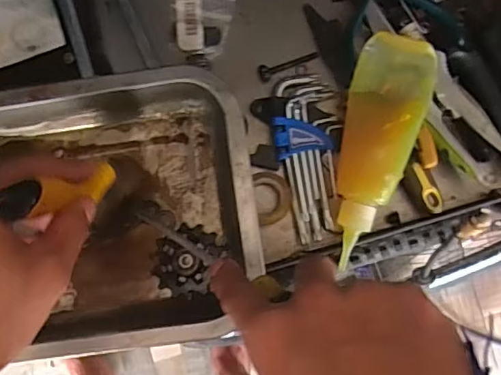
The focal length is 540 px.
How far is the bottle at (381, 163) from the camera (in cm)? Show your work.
Endpoints: (410, 38), (339, 272)
Real span ≈ 18.8 cm
Span in the image = √((410 - 339)² + (272 - 38)²) = 245 px
Distance from the camera = focal length · real span / span in the image = 540 · 18.8 / 245 = 41.4 cm
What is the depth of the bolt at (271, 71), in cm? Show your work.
Endpoints: (260, 79), (318, 52)
Real span ≈ 5.3 cm
Span in the image = √((318 - 260)² + (79 - 52)²) = 64 px
Distance from the camera = focal length · real span / span in the image = 540 · 5.3 / 64 = 44.7 cm
